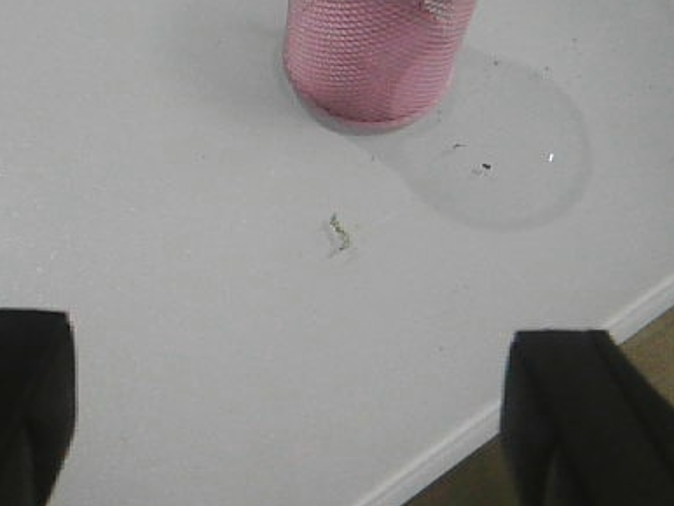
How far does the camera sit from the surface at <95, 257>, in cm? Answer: The distance between the lens and the surface at <95, 257> is 35.3 cm.
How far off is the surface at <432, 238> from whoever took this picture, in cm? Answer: The z-distance from the camera to the surface at <432, 238> is 37.0 cm.
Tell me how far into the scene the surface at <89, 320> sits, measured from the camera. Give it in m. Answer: The distance between the lens and the surface at <89, 320> is 0.343 m.
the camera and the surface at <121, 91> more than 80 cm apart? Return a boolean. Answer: False
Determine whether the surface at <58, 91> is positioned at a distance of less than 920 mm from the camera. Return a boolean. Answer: True
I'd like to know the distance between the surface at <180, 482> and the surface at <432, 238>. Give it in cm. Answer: Taking depth into account, the surface at <180, 482> and the surface at <432, 238> are 14.2 cm apart.
